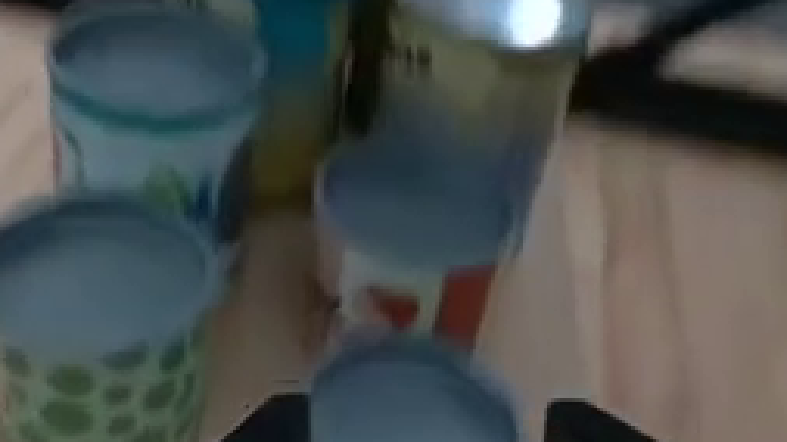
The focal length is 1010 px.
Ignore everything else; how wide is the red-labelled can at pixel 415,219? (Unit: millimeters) 56 millimeters.
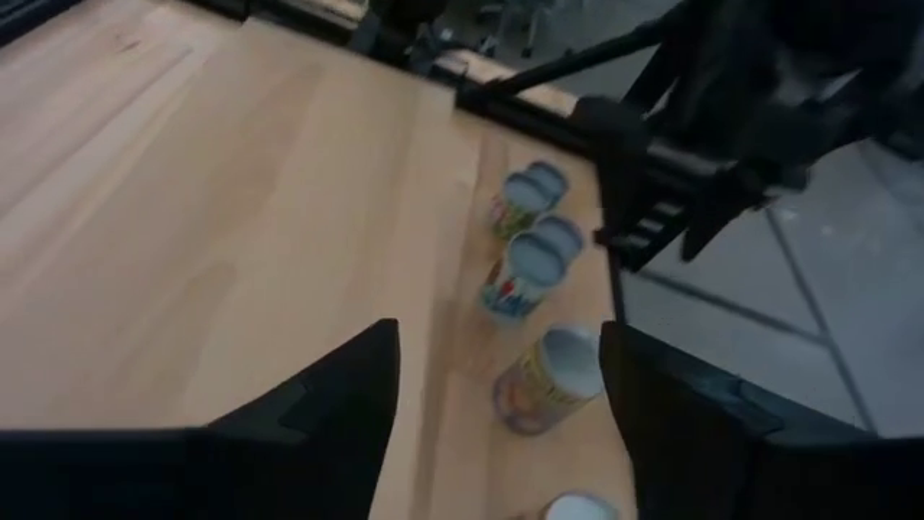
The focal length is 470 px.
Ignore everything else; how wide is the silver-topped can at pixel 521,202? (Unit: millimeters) 53 millimeters.
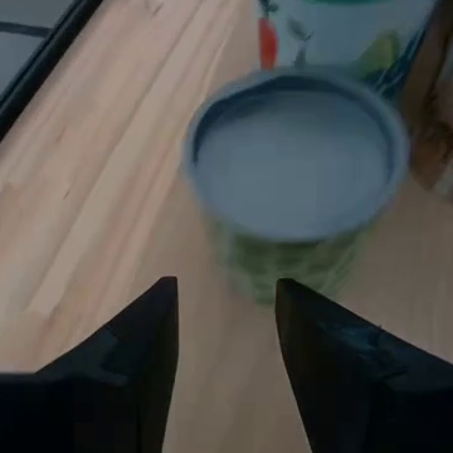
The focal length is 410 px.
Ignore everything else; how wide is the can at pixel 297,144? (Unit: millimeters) 61 millimeters.
